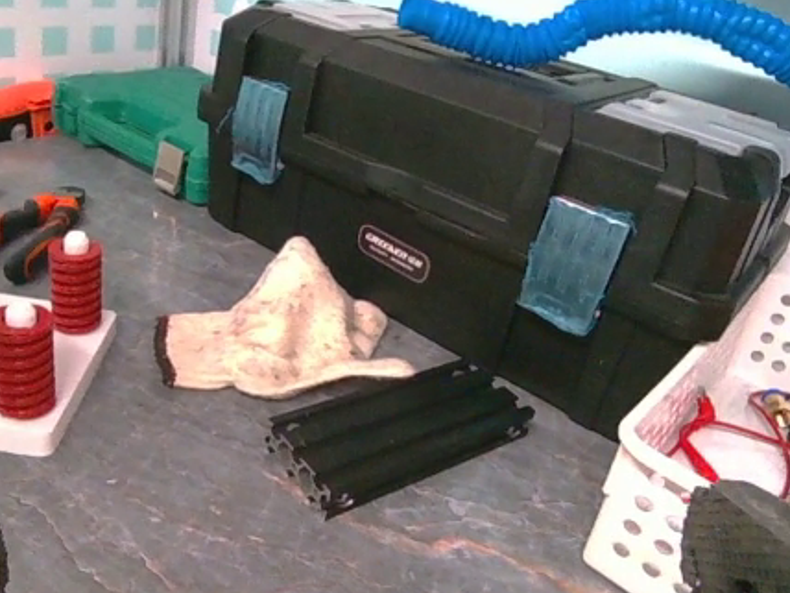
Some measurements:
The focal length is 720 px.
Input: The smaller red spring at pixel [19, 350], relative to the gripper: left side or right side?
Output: Left.
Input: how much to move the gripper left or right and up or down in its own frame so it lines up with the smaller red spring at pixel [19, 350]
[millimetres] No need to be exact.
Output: You'd move 143 mm left and 106 mm down.
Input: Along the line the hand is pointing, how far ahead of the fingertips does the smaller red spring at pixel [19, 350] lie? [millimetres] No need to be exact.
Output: About 210 mm.
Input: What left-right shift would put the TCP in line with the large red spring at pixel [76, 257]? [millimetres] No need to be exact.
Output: 139 mm left, approximately.
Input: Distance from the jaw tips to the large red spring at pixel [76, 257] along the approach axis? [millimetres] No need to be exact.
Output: 288 mm along the approach axis.
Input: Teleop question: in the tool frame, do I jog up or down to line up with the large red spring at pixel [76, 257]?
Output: It's down in the gripper's frame.
